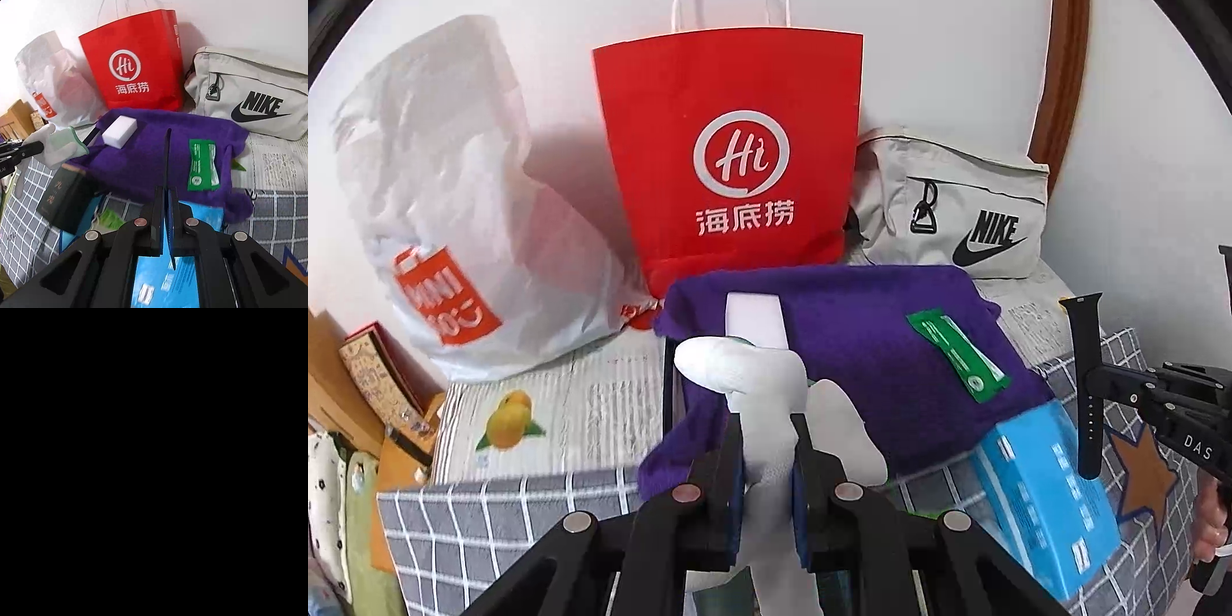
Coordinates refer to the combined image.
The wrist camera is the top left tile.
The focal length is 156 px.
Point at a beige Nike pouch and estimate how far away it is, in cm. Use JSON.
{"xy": [259, 93], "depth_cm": 26.8}
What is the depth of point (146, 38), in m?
0.27
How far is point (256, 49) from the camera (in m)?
0.32
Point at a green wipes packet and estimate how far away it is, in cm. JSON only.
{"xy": [203, 169], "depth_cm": 27.8}
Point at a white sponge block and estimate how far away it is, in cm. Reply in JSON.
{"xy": [120, 131], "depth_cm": 34.8}
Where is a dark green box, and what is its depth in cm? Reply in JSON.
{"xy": [61, 199], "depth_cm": 21.7}
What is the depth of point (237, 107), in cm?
30.0
